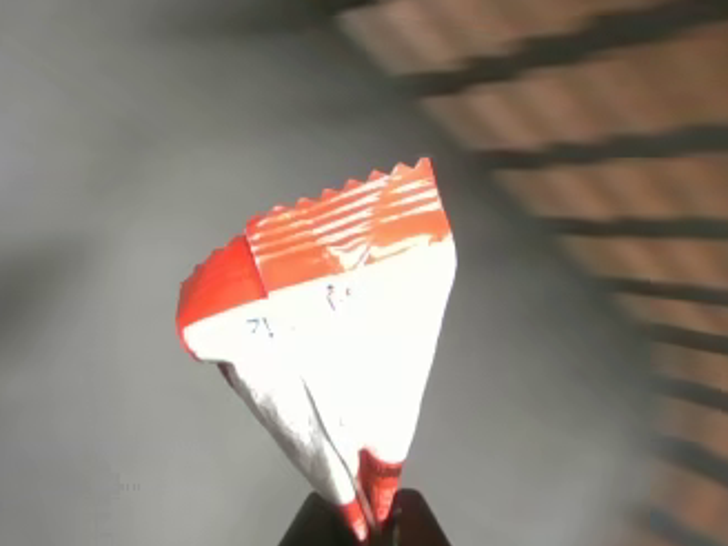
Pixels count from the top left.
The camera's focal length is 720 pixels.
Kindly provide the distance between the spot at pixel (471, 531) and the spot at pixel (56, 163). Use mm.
205 millimeters
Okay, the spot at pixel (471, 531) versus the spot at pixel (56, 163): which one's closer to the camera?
the spot at pixel (56, 163)
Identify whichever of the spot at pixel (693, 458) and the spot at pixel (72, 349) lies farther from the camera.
the spot at pixel (693, 458)
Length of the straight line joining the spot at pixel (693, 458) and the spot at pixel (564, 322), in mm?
73 millimeters
